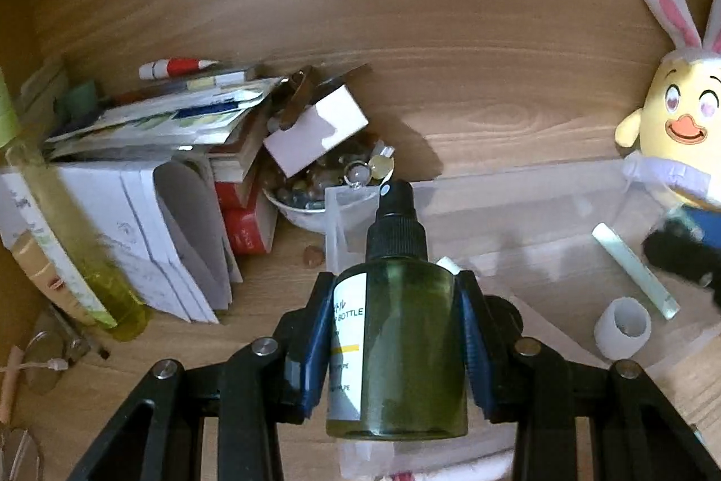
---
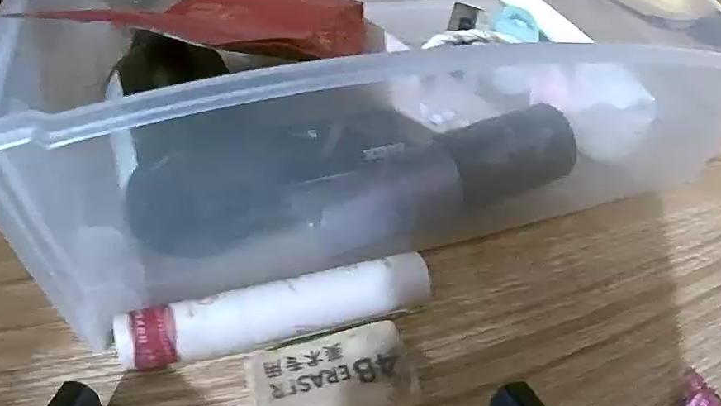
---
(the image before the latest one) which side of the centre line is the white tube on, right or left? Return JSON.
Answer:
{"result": "right"}
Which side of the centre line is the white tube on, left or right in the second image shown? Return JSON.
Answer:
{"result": "left"}
